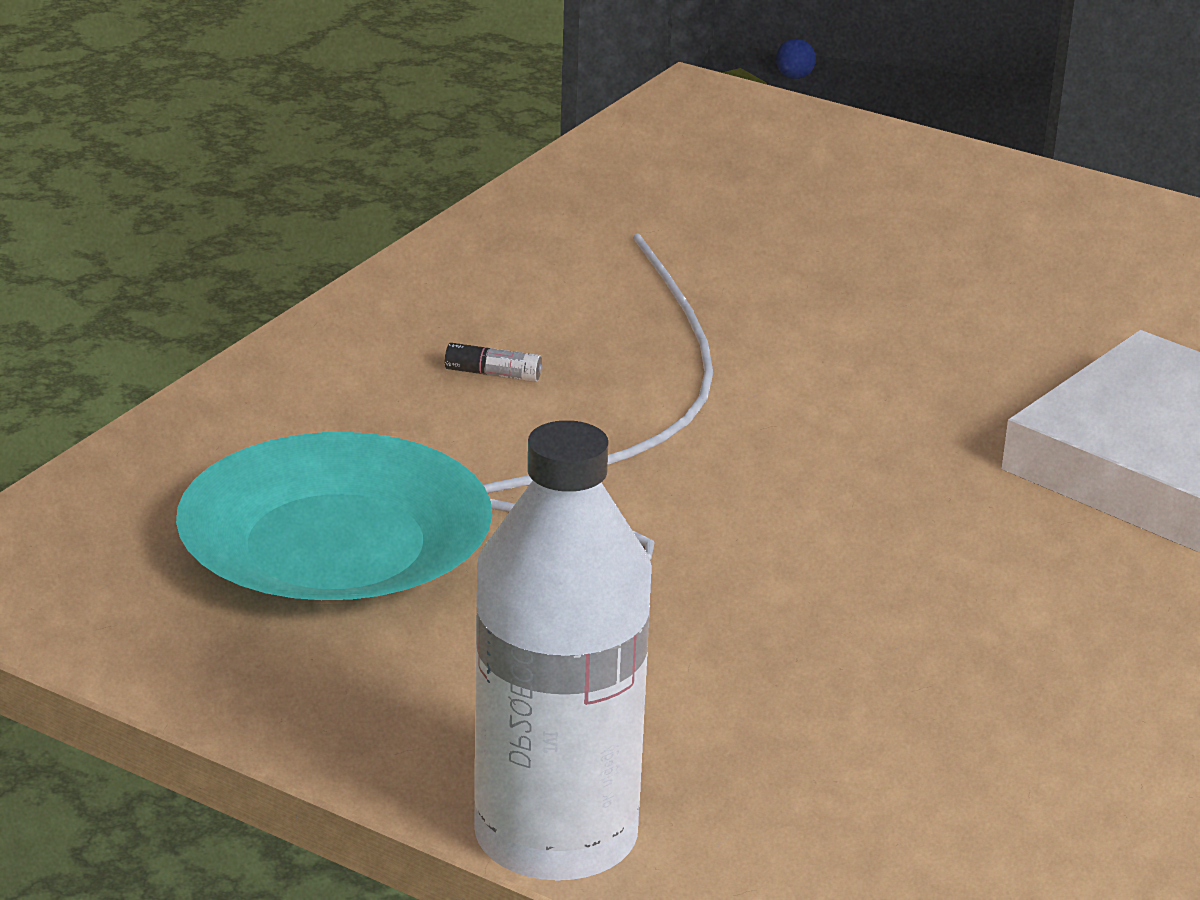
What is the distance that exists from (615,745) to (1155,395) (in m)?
0.443

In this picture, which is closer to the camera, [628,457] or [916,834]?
[916,834]

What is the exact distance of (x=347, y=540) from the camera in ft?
4.062

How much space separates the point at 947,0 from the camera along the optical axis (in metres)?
2.680

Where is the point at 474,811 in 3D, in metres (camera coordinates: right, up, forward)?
(-0.051, -0.147, 1.062)

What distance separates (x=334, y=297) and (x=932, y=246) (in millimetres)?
354

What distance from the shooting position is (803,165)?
1.629 metres

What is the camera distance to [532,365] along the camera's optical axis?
137.4 centimetres

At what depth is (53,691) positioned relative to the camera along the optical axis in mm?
1138

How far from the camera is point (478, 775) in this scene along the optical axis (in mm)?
1040

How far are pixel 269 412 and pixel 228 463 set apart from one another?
0.282ft

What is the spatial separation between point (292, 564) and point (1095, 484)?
0.394 m

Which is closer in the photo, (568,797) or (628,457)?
(568,797)

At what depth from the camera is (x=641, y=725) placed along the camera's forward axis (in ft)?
3.378

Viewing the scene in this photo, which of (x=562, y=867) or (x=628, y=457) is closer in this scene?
(x=562, y=867)

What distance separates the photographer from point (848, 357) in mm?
1417

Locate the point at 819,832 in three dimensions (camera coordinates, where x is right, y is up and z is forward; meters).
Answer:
(0.090, -0.156, 1.070)
